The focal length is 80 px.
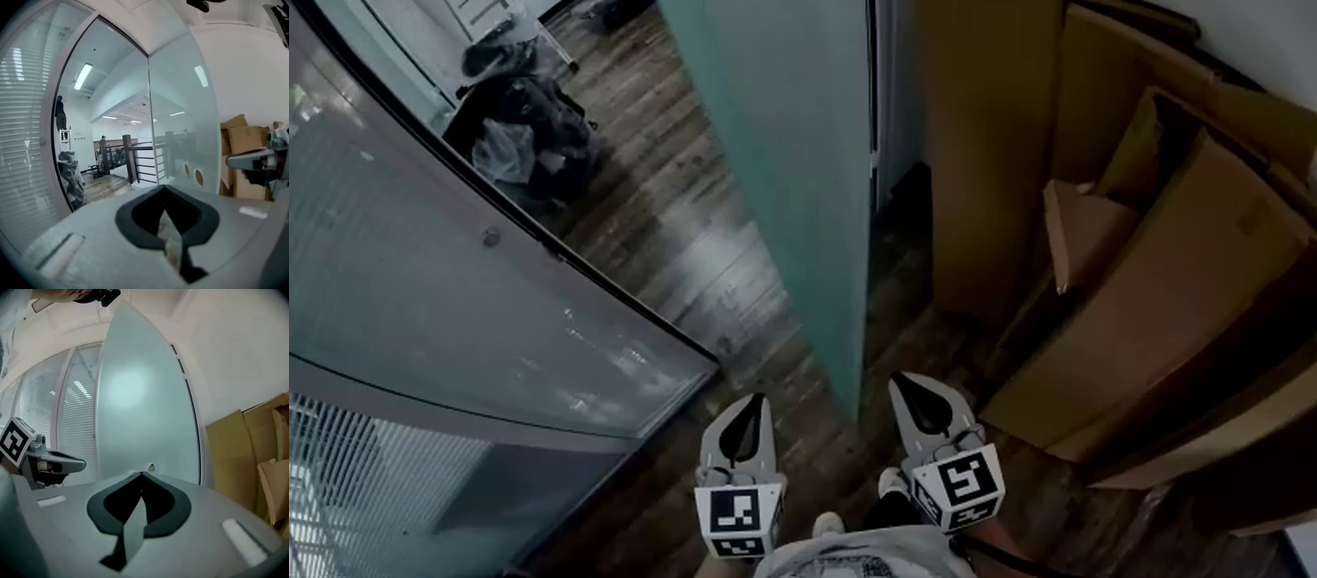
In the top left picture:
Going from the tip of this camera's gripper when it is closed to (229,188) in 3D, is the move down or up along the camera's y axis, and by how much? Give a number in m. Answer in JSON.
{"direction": "down", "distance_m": 0.306}

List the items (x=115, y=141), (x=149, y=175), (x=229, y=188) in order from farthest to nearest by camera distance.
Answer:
(x=115, y=141) > (x=149, y=175) > (x=229, y=188)

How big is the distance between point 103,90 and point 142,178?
2.843 meters

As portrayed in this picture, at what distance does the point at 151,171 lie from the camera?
5.329ft

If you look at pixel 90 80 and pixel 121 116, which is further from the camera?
pixel 121 116

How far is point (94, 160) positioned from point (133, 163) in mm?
2137

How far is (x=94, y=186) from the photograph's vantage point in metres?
1.947

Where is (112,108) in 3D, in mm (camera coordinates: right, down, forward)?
(-894, -969, 2216)

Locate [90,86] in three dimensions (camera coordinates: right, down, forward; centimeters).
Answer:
(-200.0, -203.3, 250.6)

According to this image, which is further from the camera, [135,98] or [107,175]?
[107,175]

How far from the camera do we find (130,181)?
1.885 metres

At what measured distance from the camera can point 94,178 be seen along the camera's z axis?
241.7 centimetres

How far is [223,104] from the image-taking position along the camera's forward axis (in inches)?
23.14

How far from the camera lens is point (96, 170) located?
8.539ft

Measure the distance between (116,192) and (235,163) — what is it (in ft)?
6.623

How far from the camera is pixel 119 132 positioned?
12.249 ft

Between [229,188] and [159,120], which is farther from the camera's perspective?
[159,120]

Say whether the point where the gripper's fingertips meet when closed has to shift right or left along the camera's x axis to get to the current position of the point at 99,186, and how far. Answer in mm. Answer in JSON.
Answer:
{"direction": "left", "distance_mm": 1196}

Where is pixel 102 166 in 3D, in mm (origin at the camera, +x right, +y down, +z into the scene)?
(-1363, 700, 2599)

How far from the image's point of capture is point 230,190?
40.7 centimetres

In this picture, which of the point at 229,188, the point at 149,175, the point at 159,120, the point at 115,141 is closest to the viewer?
the point at 229,188

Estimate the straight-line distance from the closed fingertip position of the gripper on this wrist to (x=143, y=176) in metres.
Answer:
1.798

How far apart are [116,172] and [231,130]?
3025 millimetres

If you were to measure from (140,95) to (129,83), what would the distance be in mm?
437

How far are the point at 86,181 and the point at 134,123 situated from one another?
283.4cm

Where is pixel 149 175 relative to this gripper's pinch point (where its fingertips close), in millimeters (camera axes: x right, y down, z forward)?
(59, 575, 1569)

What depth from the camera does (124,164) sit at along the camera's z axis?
136.66 inches
